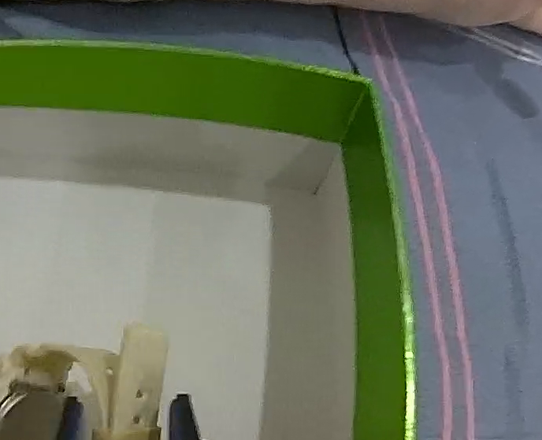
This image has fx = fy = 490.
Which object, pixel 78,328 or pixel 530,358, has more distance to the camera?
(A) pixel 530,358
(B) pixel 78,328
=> A
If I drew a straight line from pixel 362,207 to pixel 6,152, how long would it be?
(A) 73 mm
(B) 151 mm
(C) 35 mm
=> B
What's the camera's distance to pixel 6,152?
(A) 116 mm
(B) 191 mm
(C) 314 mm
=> B
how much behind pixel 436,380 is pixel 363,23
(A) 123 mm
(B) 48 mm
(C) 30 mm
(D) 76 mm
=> A
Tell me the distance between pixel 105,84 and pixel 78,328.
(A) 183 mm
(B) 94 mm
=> B
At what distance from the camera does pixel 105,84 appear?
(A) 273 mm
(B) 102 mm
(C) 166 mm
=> C
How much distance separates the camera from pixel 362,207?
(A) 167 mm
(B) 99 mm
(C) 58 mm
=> A
